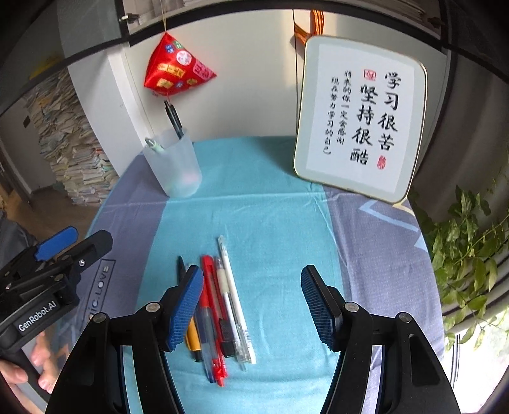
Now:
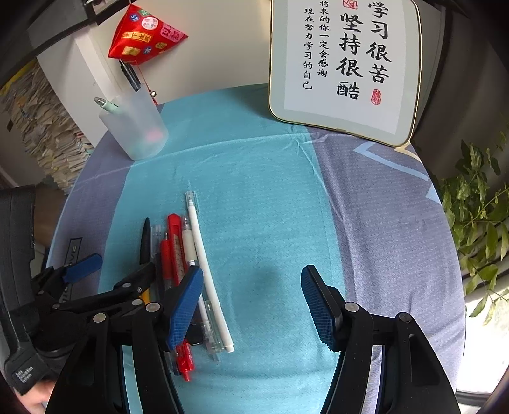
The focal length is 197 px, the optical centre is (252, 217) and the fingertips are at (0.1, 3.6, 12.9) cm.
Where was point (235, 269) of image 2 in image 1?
[266, 300]
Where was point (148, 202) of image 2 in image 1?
[188, 239]
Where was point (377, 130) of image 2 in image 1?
[379, 190]
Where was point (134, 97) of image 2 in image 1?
[179, 143]
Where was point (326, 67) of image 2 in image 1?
[343, 136]
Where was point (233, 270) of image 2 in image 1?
[265, 301]
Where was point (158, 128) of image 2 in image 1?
[195, 172]
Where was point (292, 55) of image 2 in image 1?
[317, 122]
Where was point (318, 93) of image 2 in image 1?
[335, 158]
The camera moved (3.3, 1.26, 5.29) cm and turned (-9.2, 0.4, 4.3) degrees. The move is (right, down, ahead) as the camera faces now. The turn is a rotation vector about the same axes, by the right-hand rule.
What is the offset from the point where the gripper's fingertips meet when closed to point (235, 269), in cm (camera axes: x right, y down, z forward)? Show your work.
Match in image 1: (266, 300)
Lens distortion: small
With the camera's turn undone = (266, 300) rotated by (9.2, -0.4, -4.3) degrees = (269, 264)
Parallax in x = 269 - 235 = 34 px
Pixels from centre = 269 - 252 = 17 px
Depth = (focal length × move right - pixels from centre × move ahead) / parallax = (197 × 3.3 - 17 × 5.29) / 34 = (650.1 - 89.93) / 34 = 560.17 / 34 = 16.5 cm
Right of the camera ≈ -1.5 cm
Down from the camera ≈ 4.5 cm
Offset = (right, down, depth) - fingertips = (-1.5, 4.5, 16.5) - (0.1, 3.6, 12.9) = (-1.6, 0.9, 3.6) cm
If I closed now, would that point be between the fingertips? no
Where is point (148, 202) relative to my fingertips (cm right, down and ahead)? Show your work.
Match in image 1: (188, 239)
Lens distortion: too large to triangulate
Depth ≈ 20.4 cm
Right of the camera ≈ -12.1 cm
Down from the camera ≈ -1.8 cm
Offset = (right, down, depth) - fingertips = (-12.1, -1.8, 20.4) - (0.1, 3.6, 12.9) = (-12.2, -5.4, 7.5) cm
If I closed now, would that point be between the fingertips? no
